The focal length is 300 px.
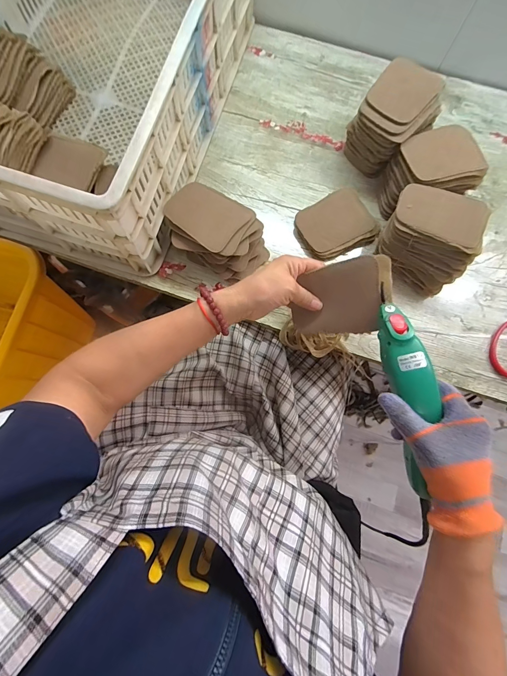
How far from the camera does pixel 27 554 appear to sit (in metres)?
0.150

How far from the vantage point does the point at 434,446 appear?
0.283 metres

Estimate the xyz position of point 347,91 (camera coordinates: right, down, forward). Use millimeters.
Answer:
(186, -489, 603)

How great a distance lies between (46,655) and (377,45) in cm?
98.4

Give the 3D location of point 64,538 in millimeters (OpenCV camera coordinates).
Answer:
(-102, 108, 164)

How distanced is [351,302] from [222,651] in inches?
12.77

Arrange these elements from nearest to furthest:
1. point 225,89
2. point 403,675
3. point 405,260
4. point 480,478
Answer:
point 480,478 < point 403,675 < point 405,260 < point 225,89

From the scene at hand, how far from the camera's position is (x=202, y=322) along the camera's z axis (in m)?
0.344

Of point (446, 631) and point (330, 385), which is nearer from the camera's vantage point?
point (446, 631)

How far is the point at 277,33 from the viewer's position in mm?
639

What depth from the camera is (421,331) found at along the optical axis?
48.4cm

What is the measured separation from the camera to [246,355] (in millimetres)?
485

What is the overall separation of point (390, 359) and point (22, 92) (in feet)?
2.241

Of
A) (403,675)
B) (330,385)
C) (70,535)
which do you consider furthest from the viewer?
(330,385)

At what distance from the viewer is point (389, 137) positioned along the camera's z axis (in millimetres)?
467

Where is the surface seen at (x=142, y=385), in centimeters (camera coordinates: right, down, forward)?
(-12.7, 5.5, 34.8)

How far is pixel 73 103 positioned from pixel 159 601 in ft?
2.442

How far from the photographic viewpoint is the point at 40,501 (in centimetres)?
16.9

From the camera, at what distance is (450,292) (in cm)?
50.5

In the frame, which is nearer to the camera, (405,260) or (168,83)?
(168,83)

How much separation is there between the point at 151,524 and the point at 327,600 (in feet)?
0.520

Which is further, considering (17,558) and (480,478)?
(480,478)

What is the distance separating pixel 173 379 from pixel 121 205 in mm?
237
